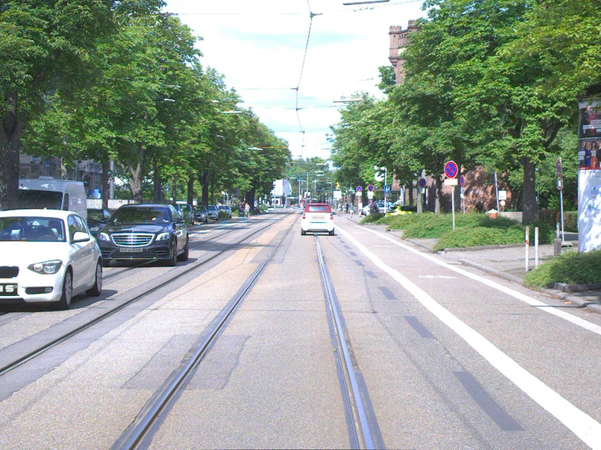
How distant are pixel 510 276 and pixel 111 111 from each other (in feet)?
79.4

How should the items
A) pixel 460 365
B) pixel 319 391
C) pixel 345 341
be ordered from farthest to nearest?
pixel 345 341, pixel 460 365, pixel 319 391

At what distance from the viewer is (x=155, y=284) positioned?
24.0 m

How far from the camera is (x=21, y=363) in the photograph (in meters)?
12.1

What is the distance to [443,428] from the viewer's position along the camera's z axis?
8.69 metres

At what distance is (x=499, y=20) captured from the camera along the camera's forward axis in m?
45.5

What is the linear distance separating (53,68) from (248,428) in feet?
103

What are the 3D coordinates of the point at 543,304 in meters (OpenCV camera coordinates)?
(3.85, 1.26, 20.40)

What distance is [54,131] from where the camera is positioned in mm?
46638

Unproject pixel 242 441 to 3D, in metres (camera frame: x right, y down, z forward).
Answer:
(-0.37, 1.36, 8.12)

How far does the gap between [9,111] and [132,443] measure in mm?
27192

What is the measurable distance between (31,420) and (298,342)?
535 centimetres

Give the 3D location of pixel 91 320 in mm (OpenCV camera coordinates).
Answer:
(-2677, 1211, 16495)

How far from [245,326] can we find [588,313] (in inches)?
230

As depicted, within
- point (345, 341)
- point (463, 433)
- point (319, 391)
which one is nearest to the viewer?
point (463, 433)

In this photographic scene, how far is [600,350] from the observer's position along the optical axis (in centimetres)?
1384

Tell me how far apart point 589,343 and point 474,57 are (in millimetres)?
30483

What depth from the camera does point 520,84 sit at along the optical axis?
138 ft

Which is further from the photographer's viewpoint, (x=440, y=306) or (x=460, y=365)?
(x=440, y=306)

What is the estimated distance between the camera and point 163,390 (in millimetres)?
10430

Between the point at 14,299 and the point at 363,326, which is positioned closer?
the point at 363,326

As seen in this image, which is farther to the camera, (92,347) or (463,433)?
(92,347)

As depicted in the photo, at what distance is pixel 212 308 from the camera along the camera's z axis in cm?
1846
